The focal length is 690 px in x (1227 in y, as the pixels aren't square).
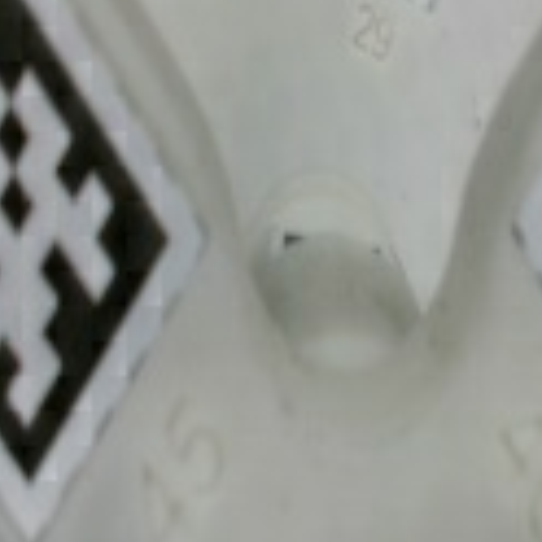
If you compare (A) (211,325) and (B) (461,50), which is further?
(B) (461,50)

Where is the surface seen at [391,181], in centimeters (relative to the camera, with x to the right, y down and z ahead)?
(3.1, -1.3, 17.5)

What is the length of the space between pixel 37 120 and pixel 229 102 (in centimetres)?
11.5

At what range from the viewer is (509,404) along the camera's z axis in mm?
67

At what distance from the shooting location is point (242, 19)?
0.567ft

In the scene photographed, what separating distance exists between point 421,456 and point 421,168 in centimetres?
11.1

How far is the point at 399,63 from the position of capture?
0.172 m

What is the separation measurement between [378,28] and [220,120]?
0.137ft

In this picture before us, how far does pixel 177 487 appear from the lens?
0.228 ft

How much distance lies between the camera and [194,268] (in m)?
0.065

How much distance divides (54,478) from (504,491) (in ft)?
0.147

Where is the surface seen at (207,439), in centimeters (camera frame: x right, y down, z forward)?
(-0.6, 0.9, 6.9)

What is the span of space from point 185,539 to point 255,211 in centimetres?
10.9

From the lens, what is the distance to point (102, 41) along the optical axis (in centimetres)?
6.2

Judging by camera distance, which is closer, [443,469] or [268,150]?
[443,469]

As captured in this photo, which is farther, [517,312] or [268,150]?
[268,150]

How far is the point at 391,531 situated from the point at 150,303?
0.028 m

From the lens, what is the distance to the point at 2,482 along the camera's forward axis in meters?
0.069

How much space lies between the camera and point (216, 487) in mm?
70

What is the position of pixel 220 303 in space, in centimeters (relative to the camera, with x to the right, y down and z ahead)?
(-0.5, 0.2, 6.6)

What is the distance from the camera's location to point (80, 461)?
0.226 feet
